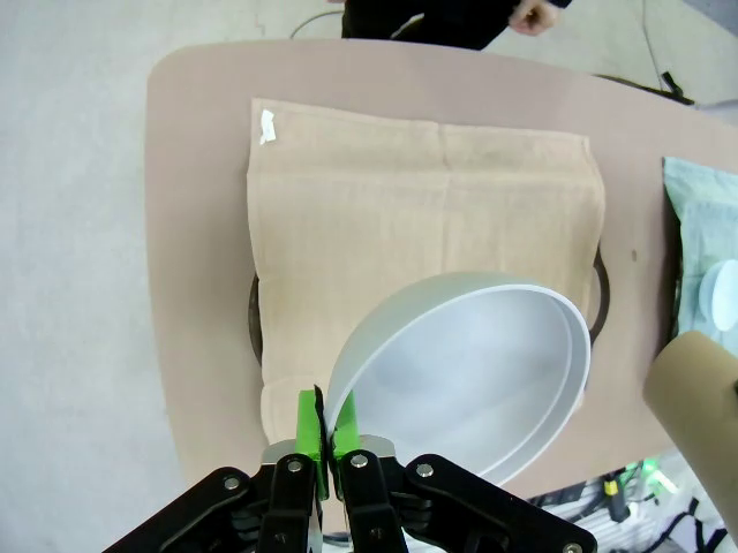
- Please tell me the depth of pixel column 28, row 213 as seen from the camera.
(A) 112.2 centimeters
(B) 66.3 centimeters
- (A)
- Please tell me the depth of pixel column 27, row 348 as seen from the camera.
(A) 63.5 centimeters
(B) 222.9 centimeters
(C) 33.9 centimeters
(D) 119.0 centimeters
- (D)
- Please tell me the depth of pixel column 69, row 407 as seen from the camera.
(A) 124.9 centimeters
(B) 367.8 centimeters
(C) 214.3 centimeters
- (A)
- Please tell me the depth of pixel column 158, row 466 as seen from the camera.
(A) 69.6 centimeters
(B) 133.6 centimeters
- (B)
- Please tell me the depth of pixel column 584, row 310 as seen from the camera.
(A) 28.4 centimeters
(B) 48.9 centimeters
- (B)
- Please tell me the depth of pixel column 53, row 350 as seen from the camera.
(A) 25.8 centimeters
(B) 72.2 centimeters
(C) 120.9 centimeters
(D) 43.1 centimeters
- (C)
